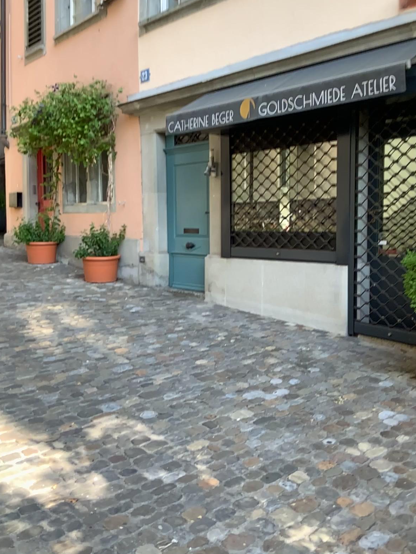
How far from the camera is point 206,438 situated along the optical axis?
3.04 meters

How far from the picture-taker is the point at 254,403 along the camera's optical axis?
11.6 feet

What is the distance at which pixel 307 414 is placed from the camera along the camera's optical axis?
11.1ft

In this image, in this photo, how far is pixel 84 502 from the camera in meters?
2.44

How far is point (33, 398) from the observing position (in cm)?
362

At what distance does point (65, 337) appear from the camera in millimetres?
4980

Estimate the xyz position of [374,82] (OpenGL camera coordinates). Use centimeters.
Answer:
(120, 141, -401)

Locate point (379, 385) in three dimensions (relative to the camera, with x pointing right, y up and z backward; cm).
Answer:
(118, -74, -387)

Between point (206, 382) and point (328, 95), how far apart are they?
241 cm

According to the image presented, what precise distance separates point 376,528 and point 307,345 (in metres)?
2.68

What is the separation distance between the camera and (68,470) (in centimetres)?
271

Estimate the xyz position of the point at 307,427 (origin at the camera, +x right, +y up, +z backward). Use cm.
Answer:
(56, -85, -319)

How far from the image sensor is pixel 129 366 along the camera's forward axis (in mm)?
4237

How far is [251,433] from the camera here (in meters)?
3.11
